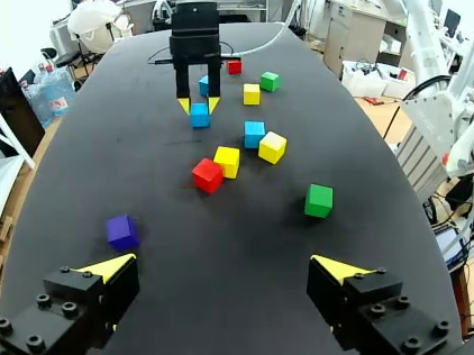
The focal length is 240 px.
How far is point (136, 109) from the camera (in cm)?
45.6
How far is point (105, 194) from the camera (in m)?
0.323
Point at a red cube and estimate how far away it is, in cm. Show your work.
Pixel: (207, 173)
Opposite edges: (200, 188), (215, 163)
Apparent size = √((215 − 200)² + (188 − 163)²) = 29 px
True size ≈ 3.9 cm
Distance = focal length × true size ÷ apparent size = 240 × 3.9 ÷ 29 = 32.3 cm
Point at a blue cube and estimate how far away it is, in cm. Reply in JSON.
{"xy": [254, 130], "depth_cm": 35.3}
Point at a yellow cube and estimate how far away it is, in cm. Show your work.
Pixel: (272, 147)
Opposite edges: (266, 160), (278, 135)
Apparent size = √((278 − 266)² + (160 − 135)²) = 28 px
True size ≈ 4.2 cm
Distance = focal length × true size ÷ apparent size = 240 × 4.2 ÷ 28 = 36.0 cm
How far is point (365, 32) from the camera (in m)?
1.531
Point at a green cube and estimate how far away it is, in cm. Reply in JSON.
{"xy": [319, 198], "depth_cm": 27.3}
